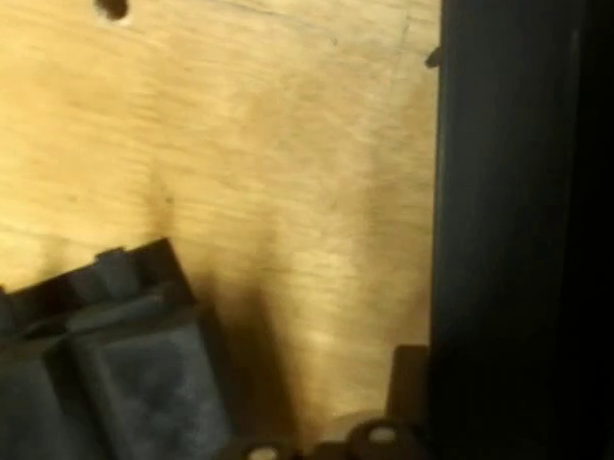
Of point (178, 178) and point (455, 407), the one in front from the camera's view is point (455, 407).
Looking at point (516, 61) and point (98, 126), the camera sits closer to point (516, 61).
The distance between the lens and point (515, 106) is 0.130 m.
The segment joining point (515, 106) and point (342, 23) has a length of 0.089 m.
